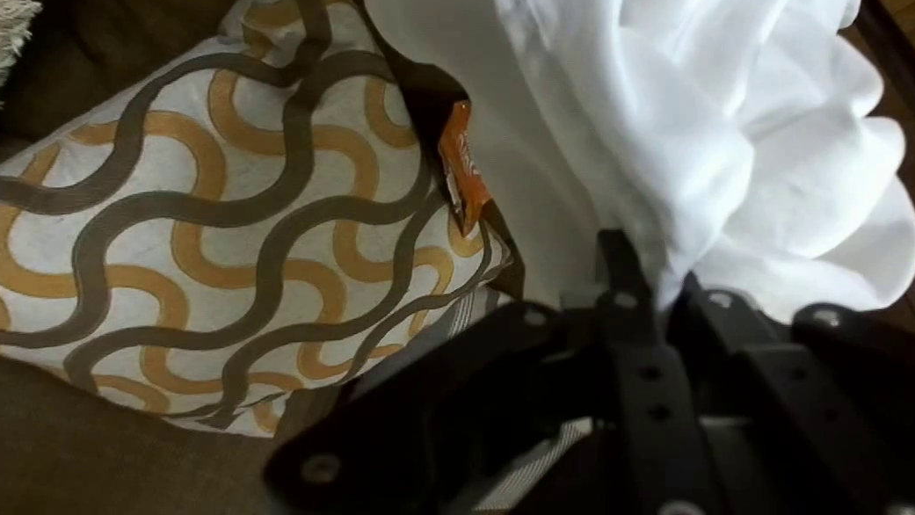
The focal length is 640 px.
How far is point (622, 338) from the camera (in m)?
0.107
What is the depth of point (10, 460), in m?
0.631
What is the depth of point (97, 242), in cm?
49.4
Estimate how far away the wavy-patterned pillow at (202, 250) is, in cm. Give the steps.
Physical size ≈ 37.1 cm
Edge pixels: (48, 369), (401, 98)
Size in pixels = √((401 − 48)² + (369 − 98)²) = 445 px
Distance = focal length × physical size / size in pixels = 640 × 37.1 / 445 = 53.4 cm
